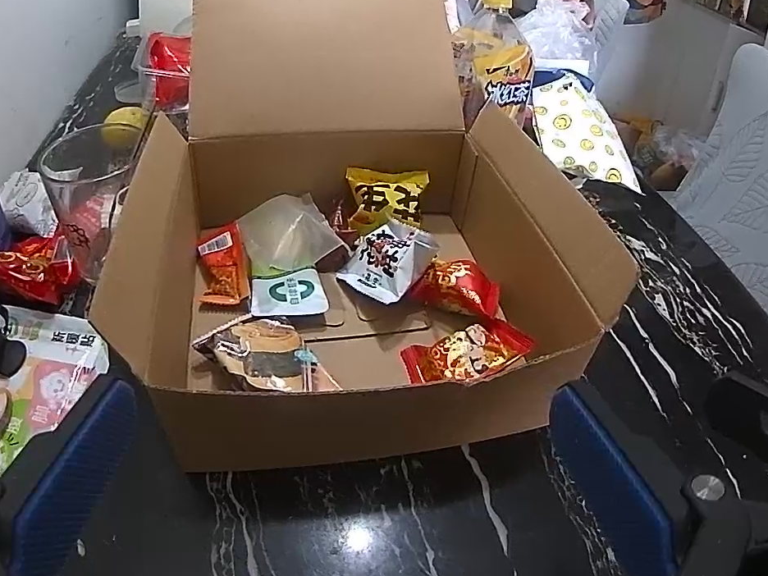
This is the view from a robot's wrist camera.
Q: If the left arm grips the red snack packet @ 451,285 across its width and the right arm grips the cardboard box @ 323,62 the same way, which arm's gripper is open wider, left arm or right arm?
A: Right arm
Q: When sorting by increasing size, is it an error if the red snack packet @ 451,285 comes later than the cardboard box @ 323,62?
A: Yes
